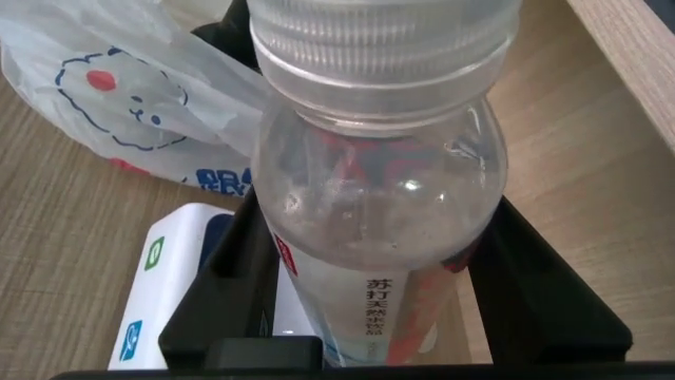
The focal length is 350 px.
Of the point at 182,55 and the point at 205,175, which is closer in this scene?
the point at 182,55

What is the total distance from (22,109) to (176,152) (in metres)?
0.082

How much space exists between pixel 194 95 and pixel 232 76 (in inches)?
1.08

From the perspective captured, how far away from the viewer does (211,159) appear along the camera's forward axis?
246 mm

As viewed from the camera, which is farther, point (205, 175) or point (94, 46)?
point (205, 175)

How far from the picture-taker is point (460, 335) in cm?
32.8

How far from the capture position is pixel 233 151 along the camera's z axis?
0.794 feet

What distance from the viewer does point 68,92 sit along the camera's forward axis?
19.1cm

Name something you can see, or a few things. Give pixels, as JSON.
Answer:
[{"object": "bottle", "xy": [380, 211]}]

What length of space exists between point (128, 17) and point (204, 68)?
0.125 feet

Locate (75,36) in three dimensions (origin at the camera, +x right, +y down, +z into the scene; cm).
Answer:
(-12.7, -7.4, 16.5)

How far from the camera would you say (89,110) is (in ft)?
0.649

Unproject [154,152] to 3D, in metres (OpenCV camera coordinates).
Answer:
(-0.121, -0.024, 0.227)

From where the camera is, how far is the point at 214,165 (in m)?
0.250

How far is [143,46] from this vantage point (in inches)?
6.62

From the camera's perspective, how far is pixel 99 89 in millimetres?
188

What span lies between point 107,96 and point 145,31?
0.053 metres
